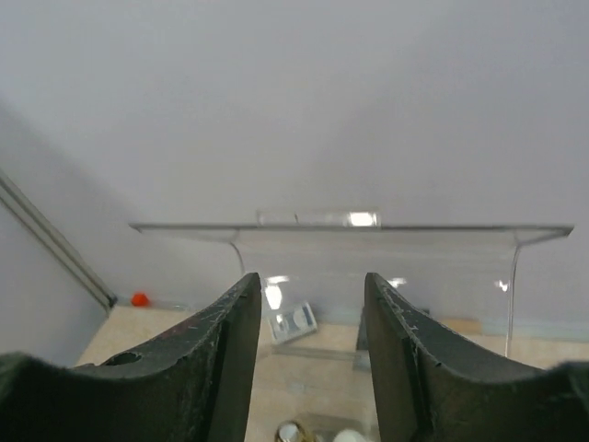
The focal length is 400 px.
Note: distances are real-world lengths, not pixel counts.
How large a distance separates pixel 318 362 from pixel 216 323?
68.4 cm

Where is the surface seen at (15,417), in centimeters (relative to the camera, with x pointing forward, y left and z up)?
(3.4, 2.3, -1.6)

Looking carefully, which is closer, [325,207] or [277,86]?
[277,86]

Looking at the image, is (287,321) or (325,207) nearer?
(325,207)

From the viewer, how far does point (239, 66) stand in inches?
19.73

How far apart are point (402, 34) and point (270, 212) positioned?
34.8 centimetres

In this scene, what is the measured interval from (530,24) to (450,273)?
40.0 cm

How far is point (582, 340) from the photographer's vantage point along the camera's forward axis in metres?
0.637

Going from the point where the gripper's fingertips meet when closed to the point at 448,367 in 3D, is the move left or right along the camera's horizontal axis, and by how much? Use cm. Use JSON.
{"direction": "right", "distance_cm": 1.8}

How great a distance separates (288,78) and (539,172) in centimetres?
34.1

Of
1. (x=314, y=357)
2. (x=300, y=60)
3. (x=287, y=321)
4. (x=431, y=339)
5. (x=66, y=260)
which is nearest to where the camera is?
(x=431, y=339)

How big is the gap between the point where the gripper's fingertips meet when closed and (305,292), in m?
0.668

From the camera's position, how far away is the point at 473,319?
71.8 cm

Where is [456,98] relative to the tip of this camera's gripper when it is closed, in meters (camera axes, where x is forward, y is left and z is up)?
(0.303, -0.183, 0.164)

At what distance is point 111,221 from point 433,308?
0.644 metres

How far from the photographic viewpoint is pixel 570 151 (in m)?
0.456

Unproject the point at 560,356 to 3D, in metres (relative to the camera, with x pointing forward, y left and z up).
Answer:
(0.624, -0.441, -0.226)

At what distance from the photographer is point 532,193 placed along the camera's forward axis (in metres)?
0.511

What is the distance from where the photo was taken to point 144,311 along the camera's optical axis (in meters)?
0.937

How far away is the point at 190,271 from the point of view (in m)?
0.857

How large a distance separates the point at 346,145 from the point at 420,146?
98 mm

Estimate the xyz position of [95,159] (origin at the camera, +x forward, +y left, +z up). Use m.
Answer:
(0.694, 0.335, 0.103)

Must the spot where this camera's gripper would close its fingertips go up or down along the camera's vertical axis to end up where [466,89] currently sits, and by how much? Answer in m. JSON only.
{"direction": "up", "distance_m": 0.172}

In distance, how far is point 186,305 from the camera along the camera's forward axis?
93.0 cm

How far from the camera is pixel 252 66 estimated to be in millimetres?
496

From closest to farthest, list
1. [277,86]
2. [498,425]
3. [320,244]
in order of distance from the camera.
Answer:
1. [498,425]
2. [277,86]
3. [320,244]

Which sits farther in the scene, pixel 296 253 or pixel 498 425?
pixel 296 253
